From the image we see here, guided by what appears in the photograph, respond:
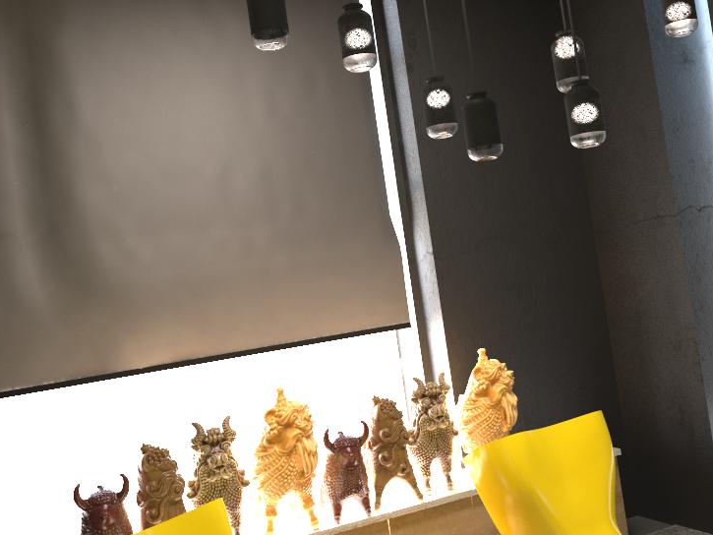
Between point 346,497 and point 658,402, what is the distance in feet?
6.47

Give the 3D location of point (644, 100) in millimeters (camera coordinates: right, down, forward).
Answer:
(1559, -902, 4647)

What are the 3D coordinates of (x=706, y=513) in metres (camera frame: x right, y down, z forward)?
(1.86, 1.31, 4.64)

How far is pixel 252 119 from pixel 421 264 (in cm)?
122

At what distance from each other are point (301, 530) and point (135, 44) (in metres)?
2.49

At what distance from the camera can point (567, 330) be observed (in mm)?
5043

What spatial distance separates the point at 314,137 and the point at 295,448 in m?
1.75

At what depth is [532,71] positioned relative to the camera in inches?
200

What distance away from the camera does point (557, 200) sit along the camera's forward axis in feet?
16.7

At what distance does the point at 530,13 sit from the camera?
5.10 meters

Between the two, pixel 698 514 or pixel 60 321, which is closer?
pixel 60 321

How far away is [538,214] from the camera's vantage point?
502cm

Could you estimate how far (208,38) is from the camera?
452 cm

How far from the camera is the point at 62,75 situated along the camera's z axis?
13.7 feet

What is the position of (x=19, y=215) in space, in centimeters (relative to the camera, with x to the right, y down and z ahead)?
(-158, -24, 409)

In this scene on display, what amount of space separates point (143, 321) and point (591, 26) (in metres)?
2.99

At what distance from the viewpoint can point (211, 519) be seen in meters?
3.15

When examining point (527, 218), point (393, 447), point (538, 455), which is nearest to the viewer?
point (538, 455)

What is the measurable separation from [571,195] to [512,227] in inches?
18.6

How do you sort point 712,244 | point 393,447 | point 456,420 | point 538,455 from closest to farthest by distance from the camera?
point 538,455
point 393,447
point 456,420
point 712,244

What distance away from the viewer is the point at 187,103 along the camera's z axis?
4.45 meters

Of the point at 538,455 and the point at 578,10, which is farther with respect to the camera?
the point at 578,10

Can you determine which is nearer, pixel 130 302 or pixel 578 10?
pixel 130 302
